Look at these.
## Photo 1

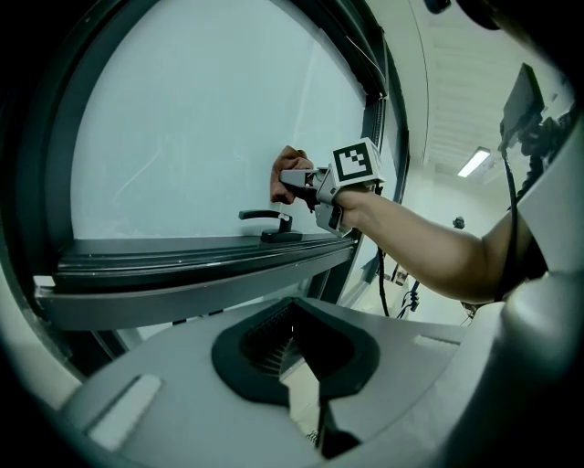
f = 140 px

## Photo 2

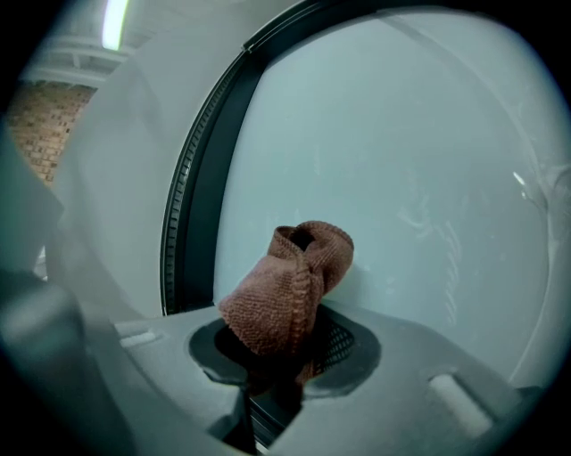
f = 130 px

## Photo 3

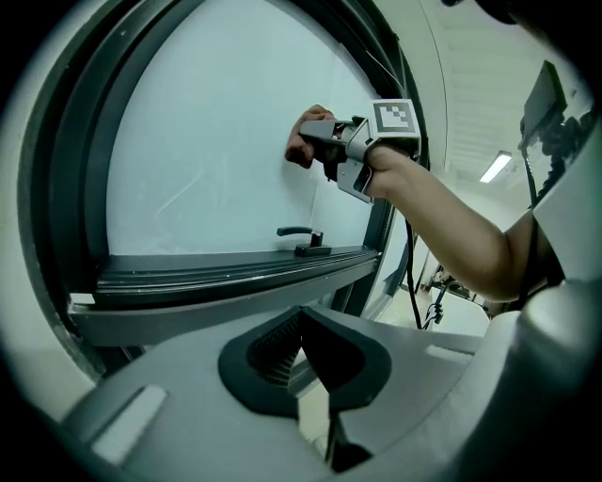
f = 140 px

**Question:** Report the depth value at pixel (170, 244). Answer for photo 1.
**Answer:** 17.3 cm.

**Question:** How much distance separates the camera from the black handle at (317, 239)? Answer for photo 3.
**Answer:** 34.6 cm.

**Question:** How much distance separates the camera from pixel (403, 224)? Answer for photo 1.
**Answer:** 17.4 cm.

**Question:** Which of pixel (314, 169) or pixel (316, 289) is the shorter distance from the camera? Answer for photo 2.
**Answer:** Pixel (316, 289).

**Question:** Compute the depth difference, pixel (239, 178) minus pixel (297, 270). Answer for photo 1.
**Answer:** -10.4 cm.

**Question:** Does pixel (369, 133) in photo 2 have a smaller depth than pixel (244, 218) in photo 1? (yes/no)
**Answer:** Yes.

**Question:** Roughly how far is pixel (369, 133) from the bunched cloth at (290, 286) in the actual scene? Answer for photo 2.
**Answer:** 13.6 cm.

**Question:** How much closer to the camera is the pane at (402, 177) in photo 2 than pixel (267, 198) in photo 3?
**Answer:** 20.3 cm.

